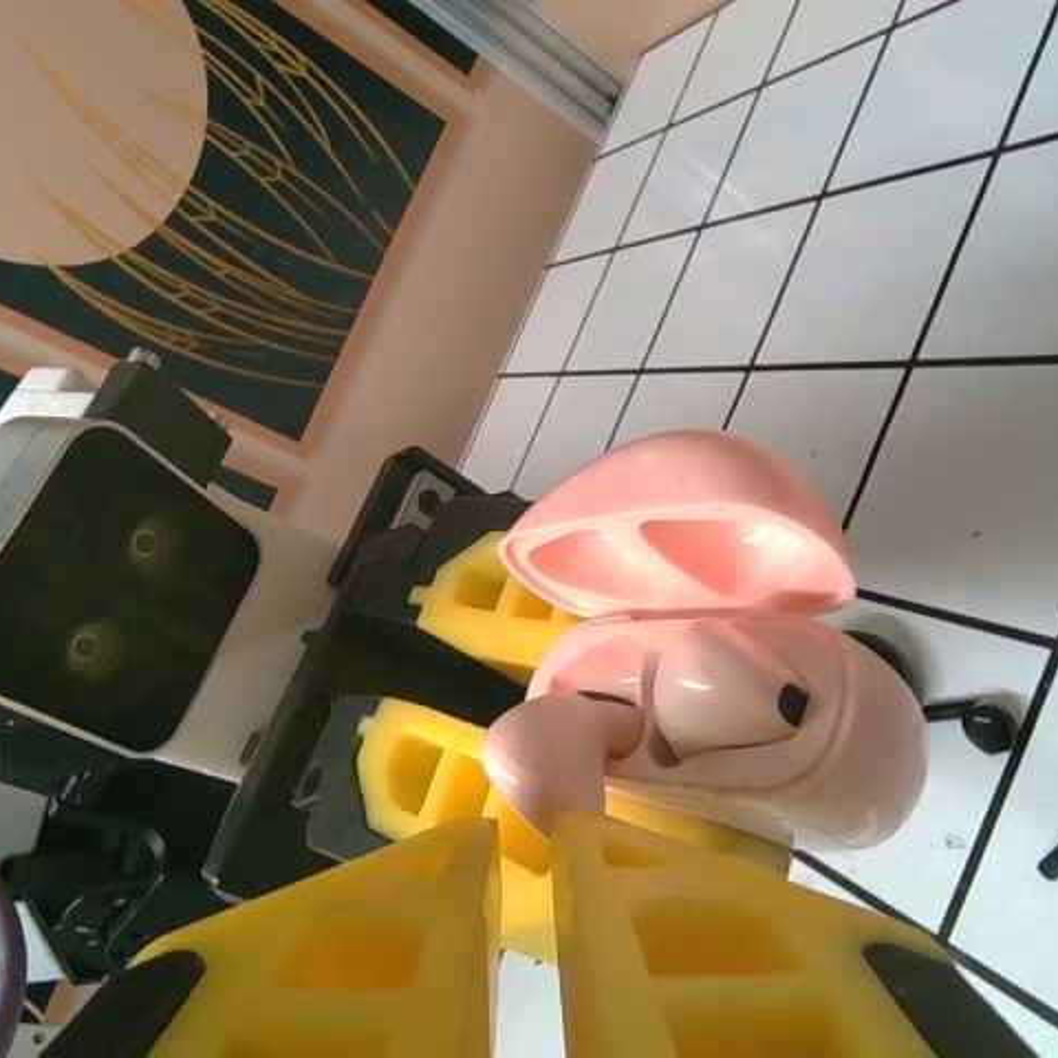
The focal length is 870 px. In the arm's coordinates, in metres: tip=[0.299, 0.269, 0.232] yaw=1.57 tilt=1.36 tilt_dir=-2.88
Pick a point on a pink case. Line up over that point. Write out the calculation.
Pink case: pixel (695, 549)
Going straight down, the gripper lands at: (525, 859)
Offset right in the image ~ 0.028 m
Offset up in the image ~ 0.026 m
Image right, in the arm's axes = (cos(yaw), sin(yaw)) = (cos(1.57), sin(1.57)) = (0.001, 1.000)
Image up, in the arm's axes = (-sin(yaw), cos(yaw)) = (-1.000, 0.001)
Move = offset right * image right + offset up * image up = 0.028 * (0.001, 1.000) + 0.026 * (-1.000, 0.001) = (-0.026, 0.028) m
Target = tip + move = (0.299, 0.269) + (-0.026, 0.028) = (0.273, 0.297) m
Length of the move = sqrt((-0.026)**2 + 0.028**2) = 0.038 m
Lined up to begin with (within 0.02 m)? 0.038 >= 0.02, so no
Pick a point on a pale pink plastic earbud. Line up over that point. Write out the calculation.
Pale pink plastic earbud: pixel (547, 748)
Going straight down, the gripper lands at: (525, 859)
Offset right in the image ~ 0.008 m
Offset up in the image ~ 0.009 m
Image right, in the arm's axes = (cos(yaw), sin(yaw)) = (cos(1.57), sin(1.57)) = (0.001, 1.000)
Image up, in the arm's axes = (-sin(yaw), cos(yaw)) = (-1.000, 0.001)
Move = offset right * image right + offset up * image up = 0.008 * (0.001, 1.000) + 0.009 * (-1.000, 0.001) = (-0.009, 0.008) m
Target = tip + move = (0.299, 0.269) + (-0.009, 0.008) = (0.290, 0.277) m
Length of the move = sqrt((-0.009)**2 + 0.008**2) = 0.012 m
Lined up to begin with (within 0.02 m)? 0.012 < 0.02, so yes
